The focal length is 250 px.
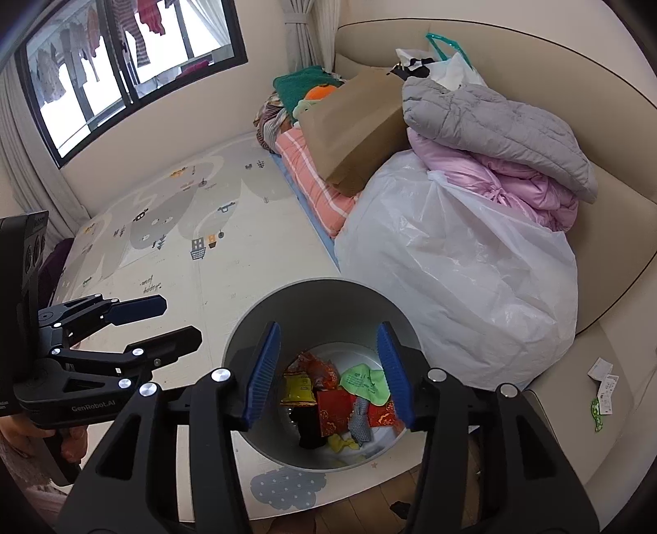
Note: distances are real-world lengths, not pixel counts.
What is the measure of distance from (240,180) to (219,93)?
730mm

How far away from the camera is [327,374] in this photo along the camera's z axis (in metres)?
0.451

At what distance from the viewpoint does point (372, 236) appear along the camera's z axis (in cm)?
40.8

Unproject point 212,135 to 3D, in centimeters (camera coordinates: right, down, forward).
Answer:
(-73.9, -81.5, 133.2)

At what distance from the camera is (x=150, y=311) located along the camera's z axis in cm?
17.1

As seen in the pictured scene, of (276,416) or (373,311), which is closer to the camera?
(373,311)

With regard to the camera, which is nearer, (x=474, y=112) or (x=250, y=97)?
(x=474, y=112)

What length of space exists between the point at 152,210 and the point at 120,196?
64.3cm

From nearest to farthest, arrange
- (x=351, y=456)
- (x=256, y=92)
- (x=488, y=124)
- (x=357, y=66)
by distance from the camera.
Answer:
(x=488, y=124), (x=351, y=456), (x=357, y=66), (x=256, y=92)

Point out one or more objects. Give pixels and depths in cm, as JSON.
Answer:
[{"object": "green cloth", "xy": [365, 380], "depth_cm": 44.3}]

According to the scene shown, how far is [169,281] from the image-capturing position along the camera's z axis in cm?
69.9

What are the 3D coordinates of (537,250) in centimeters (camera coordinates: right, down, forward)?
(26.1, -1.7, 23.7)

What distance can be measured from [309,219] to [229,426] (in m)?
0.749

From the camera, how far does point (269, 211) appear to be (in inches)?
33.12

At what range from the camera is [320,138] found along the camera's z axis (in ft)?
1.910

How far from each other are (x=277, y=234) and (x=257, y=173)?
44.3 cm

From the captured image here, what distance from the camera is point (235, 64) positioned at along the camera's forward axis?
3.621ft

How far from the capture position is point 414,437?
0.385 metres
